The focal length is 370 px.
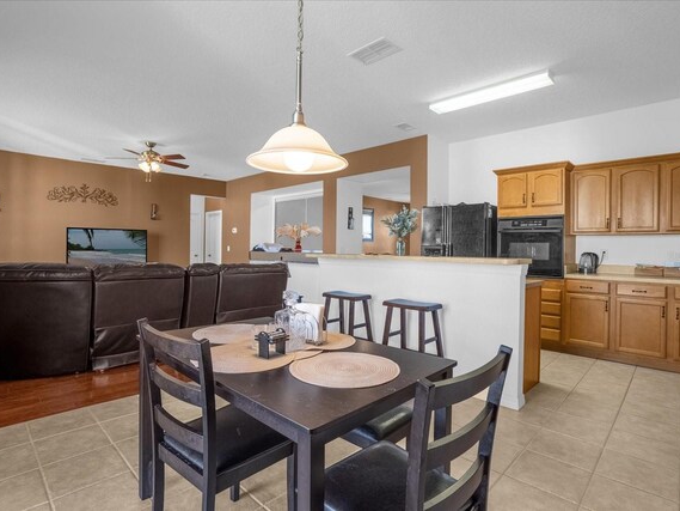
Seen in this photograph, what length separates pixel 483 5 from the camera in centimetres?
252

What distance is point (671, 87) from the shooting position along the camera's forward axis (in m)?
3.75

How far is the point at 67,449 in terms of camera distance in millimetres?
2000

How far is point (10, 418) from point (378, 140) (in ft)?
16.4

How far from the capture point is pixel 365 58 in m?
3.18

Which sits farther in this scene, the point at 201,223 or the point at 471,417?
the point at 201,223

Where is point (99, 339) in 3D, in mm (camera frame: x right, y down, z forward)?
(-2076, 721, 3123)

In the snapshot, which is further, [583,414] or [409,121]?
[409,121]

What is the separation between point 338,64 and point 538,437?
324 cm

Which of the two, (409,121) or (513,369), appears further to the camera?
(409,121)

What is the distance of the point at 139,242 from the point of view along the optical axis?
743cm

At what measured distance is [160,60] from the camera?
3263 mm

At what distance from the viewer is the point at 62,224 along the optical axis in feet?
21.9

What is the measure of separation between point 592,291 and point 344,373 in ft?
12.7

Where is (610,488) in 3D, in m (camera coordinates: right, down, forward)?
(1.31, 1.13, 1.82)

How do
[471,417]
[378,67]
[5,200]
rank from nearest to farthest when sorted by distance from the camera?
[471,417], [378,67], [5,200]

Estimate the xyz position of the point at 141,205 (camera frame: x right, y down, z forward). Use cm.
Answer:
(-414, -105, 757)

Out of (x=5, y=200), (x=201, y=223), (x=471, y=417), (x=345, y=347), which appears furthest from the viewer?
(x=201, y=223)

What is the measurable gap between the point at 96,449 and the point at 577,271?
506 centimetres

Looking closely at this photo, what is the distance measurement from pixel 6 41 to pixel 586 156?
5.94 m

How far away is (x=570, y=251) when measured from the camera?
4.56m

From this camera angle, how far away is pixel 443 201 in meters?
5.57

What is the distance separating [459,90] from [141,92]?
3369 millimetres
